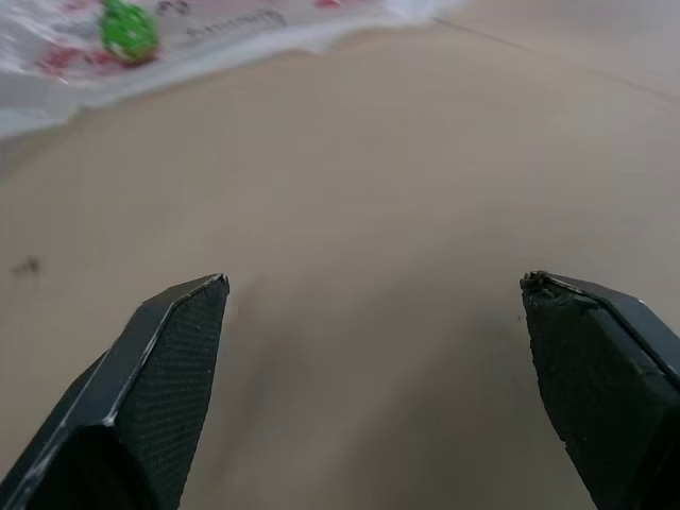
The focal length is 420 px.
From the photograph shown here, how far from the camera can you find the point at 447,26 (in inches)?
7.95

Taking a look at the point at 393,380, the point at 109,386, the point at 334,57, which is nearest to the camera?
the point at 109,386

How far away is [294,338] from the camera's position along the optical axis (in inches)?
3.88

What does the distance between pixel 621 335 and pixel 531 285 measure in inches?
1.05

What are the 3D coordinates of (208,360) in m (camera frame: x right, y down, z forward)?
(-0.025, 0.022, 0.085)

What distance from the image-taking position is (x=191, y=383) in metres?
0.08

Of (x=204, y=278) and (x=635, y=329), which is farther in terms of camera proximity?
(x=204, y=278)

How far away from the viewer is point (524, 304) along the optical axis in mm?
91

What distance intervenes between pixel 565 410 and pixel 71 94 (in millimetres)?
233

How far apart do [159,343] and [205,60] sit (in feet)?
0.59

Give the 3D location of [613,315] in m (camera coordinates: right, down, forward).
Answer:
(0.047, 0.010, 0.069)

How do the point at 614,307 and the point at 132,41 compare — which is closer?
the point at 614,307

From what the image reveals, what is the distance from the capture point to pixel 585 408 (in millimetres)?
71

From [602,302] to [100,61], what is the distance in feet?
0.80

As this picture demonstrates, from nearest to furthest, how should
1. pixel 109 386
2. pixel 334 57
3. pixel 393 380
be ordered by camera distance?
pixel 109 386, pixel 393 380, pixel 334 57

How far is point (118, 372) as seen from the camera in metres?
0.06

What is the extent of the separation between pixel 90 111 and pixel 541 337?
207mm

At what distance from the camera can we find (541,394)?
0.271 feet

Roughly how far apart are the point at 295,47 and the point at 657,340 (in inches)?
7.55

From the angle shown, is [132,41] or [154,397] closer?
[154,397]

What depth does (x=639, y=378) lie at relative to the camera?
0.197ft

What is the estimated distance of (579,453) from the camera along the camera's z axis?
0.07 meters

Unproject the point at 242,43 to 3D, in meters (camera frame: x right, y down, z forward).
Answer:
(-0.046, -0.106, 0.210)
